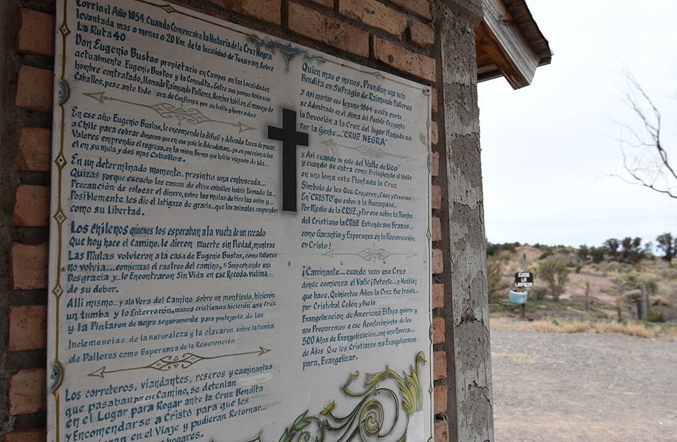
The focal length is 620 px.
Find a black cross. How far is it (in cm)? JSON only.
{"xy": [288, 156], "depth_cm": 112.5}
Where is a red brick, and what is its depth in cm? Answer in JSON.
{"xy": [404, 59], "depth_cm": 134.1}
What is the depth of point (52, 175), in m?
0.910
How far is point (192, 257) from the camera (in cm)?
100.6
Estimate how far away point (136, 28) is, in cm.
99.1
